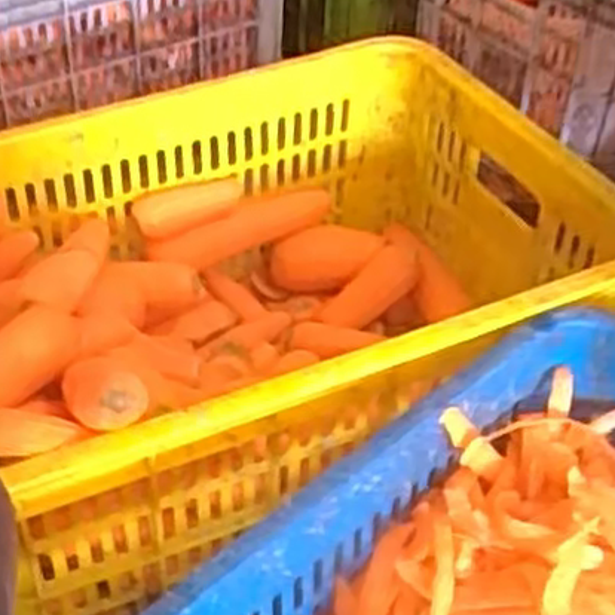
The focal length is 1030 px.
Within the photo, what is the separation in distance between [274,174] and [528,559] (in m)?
0.452

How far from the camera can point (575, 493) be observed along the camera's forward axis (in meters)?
0.575

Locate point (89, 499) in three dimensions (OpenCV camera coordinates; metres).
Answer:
(-0.125, 0.111, 0.580)

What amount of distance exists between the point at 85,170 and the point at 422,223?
30.4 cm

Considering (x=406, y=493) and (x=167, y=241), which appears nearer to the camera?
(x=406, y=493)

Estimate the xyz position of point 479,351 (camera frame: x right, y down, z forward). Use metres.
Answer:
(0.101, 0.027, 0.623)

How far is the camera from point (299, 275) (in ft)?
3.037

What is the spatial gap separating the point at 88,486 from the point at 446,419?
0.662ft

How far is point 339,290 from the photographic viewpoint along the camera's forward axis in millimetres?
924

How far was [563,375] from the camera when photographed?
25.10 inches

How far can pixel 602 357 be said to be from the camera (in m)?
0.633

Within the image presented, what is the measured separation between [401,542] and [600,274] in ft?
0.693

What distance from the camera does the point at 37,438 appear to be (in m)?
0.538

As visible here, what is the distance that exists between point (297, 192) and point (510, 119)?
0.671ft

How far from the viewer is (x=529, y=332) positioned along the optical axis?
24.39 inches

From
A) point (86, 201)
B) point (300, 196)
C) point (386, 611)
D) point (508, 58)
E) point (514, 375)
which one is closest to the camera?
point (386, 611)

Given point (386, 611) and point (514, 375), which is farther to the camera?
point (514, 375)

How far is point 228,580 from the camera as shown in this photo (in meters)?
0.488

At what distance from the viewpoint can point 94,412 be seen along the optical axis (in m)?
0.544

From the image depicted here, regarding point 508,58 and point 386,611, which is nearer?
point 386,611

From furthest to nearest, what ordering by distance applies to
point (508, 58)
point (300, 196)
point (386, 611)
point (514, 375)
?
1. point (508, 58)
2. point (300, 196)
3. point (514, 375)
4. point (386, 611)

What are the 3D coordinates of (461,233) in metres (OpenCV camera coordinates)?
(0.129, -0.060, 0.902)

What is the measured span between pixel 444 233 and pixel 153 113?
0.275 m
